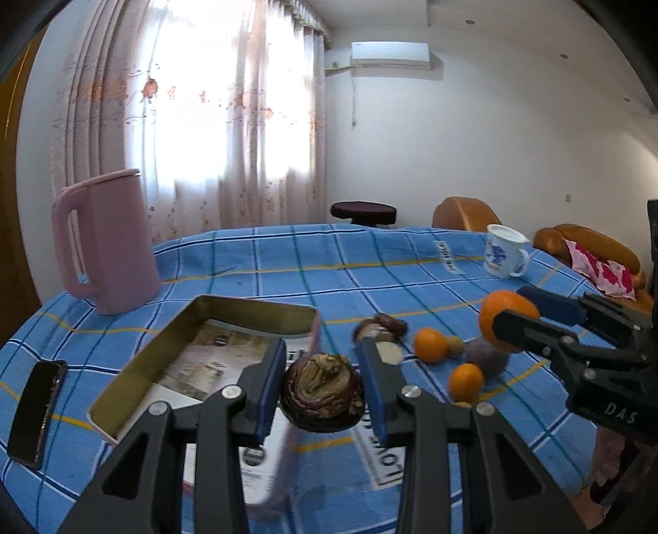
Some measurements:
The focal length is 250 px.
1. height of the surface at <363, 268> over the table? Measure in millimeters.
0 millimetres
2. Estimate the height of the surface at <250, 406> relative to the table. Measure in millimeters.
114 millimetres
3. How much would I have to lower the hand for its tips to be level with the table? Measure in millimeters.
95 millimetres
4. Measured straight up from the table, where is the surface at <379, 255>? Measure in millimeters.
16 millimetres
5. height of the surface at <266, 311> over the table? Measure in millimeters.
32 millimetres
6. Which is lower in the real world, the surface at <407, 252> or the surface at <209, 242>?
The surface at <407, 252>
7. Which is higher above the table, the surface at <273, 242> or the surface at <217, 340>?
The surface at <273, 242>
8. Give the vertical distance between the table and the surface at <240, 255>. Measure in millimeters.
24 millimetres
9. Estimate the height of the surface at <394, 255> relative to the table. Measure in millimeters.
16 millimetres
